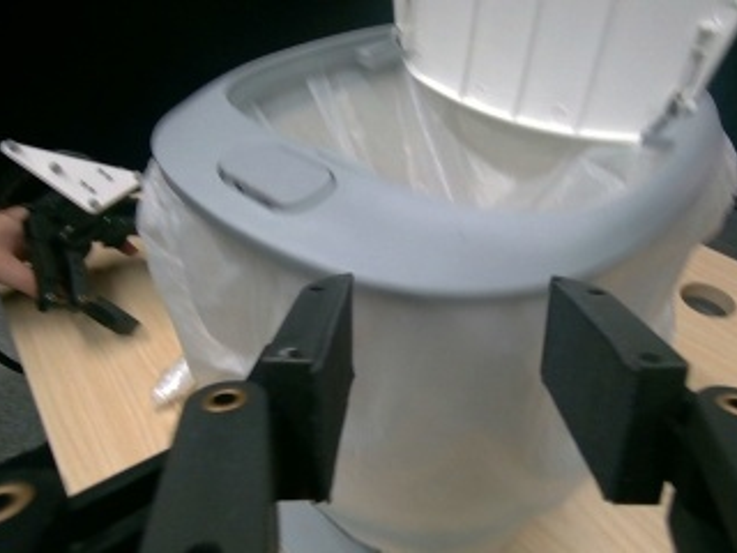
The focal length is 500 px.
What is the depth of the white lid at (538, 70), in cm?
24.3
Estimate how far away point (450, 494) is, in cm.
17.8
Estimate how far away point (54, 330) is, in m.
0.43
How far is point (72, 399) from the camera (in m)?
0.37
